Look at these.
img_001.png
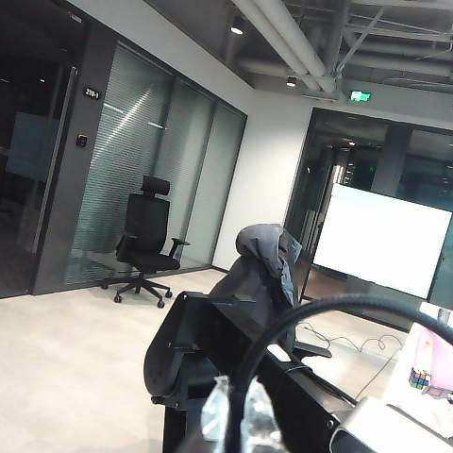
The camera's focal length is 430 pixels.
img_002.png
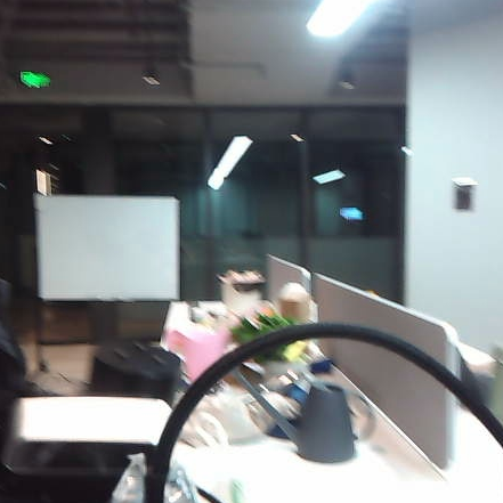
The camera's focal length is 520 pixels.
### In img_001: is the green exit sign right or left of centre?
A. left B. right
B. right

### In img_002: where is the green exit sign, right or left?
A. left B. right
A. left

